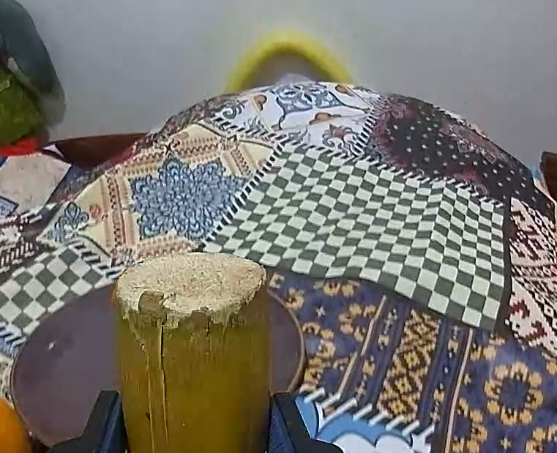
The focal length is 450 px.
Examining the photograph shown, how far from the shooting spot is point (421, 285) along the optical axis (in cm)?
33.9

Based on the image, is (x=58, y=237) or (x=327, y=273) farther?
(x=58, y=237)

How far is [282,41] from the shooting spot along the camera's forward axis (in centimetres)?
134.3

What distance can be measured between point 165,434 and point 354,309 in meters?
0.251

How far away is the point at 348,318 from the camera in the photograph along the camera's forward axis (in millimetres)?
320

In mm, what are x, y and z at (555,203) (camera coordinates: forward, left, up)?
(491, -349, 41)

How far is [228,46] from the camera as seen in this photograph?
1.384m

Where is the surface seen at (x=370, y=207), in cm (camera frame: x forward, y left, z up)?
(44.7, -9.2, 2.0)

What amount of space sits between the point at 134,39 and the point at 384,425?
4.947ft

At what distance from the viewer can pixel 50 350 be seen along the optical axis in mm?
282

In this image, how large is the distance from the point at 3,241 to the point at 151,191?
0.171 meters

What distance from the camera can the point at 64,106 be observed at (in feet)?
5.308

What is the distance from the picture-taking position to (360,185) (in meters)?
0.474

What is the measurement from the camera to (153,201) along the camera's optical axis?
17.95 inches

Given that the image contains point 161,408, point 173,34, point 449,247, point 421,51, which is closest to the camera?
point 161,408

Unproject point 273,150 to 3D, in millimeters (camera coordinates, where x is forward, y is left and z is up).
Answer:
(523, 4, 88)

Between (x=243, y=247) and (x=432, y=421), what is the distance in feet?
0.742

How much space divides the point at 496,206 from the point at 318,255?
22.5 cm

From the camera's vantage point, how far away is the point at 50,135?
5.603 ft

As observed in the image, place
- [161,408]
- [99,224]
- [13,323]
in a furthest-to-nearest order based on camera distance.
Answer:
[99,224]
[13,323]
[161,408]

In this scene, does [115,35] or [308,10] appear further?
[115,35]

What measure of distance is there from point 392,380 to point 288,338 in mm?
72

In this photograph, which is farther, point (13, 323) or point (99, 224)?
point (99, 224)
